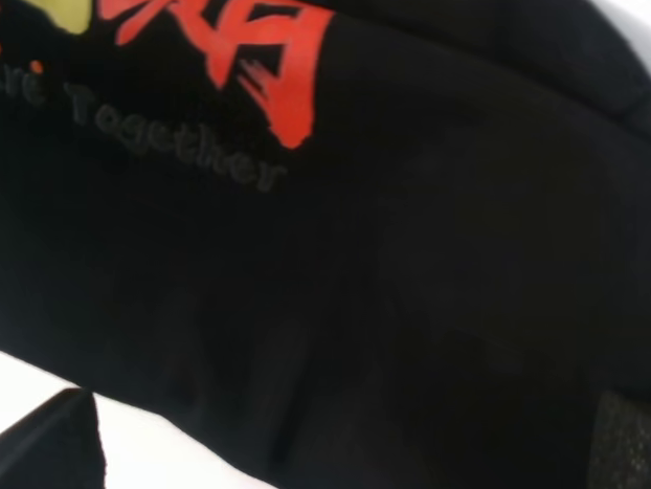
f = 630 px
[request] Does pixel column 300, row 242 fall at a range of less than 30 cm from the camera?
A. No B. Yes
[reply] B
[request] Does pixel column 589, row 58 fall at a range of less than 7 cm from the camera?
A. Yes B. No
[reply] B
[request] Does pixel column 144, row 420 fall at a range of less than 10 cm from the camera?
A. No B. Yes
[reply] A
